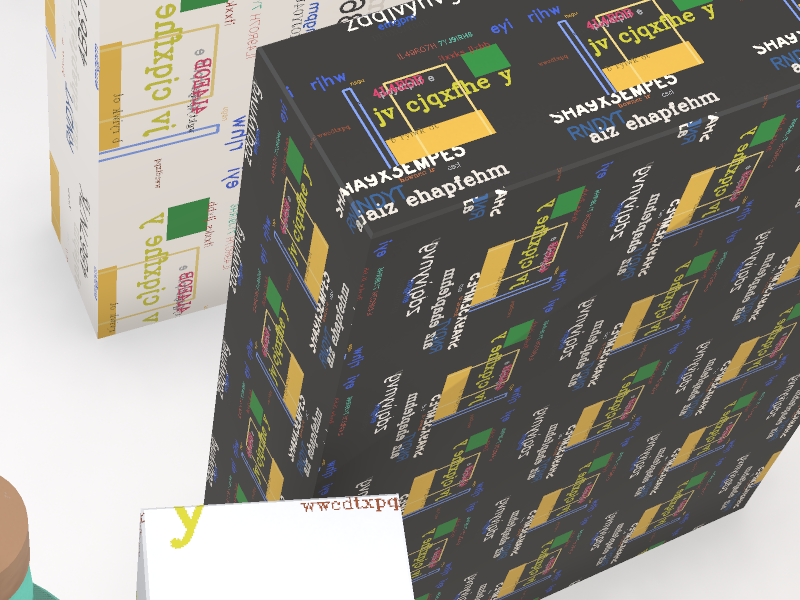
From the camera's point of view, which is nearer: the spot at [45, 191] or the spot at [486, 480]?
the spot at [486, 480]
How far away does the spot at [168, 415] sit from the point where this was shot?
approx. 686 mm
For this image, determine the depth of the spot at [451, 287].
approx. 416 mm
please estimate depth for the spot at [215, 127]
approx. 615 mm
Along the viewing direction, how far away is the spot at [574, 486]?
approx. 578 mm
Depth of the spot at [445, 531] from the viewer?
approx. 552 mm
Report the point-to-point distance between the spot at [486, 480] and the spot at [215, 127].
approx. 165 mm
